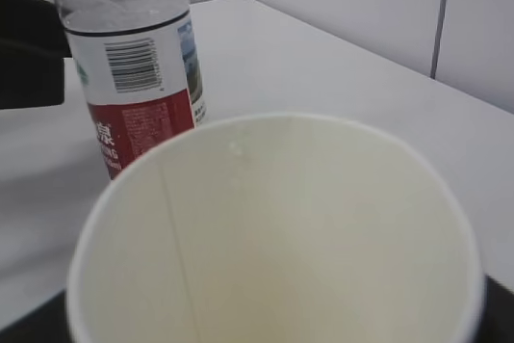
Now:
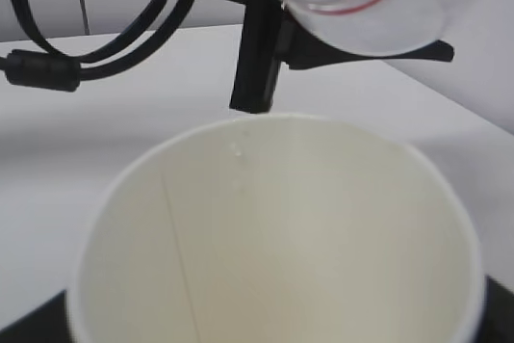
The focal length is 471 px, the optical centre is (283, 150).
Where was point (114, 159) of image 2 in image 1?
[67, 124]
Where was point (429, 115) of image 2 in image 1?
[333, 61]
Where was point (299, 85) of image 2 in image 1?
[228, 51]
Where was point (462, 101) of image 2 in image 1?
[364, 48]
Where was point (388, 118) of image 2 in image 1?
[298, 68]
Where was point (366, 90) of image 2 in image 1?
[284, 48]
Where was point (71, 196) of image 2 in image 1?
[34, 153]
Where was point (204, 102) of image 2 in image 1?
hidden
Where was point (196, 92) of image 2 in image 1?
hidden
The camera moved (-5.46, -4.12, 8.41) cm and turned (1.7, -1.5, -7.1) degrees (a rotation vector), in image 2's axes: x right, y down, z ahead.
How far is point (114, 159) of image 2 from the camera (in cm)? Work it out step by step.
Match in image 1: (67, 124)
Lens distortion: small
Corrected for the turn = (67, 124) rotated by (-1.7, 1.5, 7.1) degrees = (86, 113)
Parallax in y = 113 - 159 = -46 px
Pixels from centre = 113 - 150 = -37 px
Depth = (focal length × move down - pixels from centre × move ahead) / parallax = (471 × (-4.12) - (-37) × 8.41) / (-46) = (-1940.52 - (-311.17)) / (-46) = -1629.35 / (-46) = 35.4 cm
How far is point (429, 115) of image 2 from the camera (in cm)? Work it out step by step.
Match in image 1: (333, 61)
Lens distortion: small
Corrected for the turn = (333, 61) rotated by (-1.7, 1.5, 7.1) degrees = (355, 83)
Parallax in x = 355 - 429 = -74 px
Pixels from centre = 355 - 283 = 72 px
Depth = (focal length × move right - pixels from centre × move ahead) / parallax = (471 × (-5.46) - 72 × 8.41) / (-74) = (-2571.66 - 605.52) / (-74) = -3177.18 / (-74) = 42.9 cm
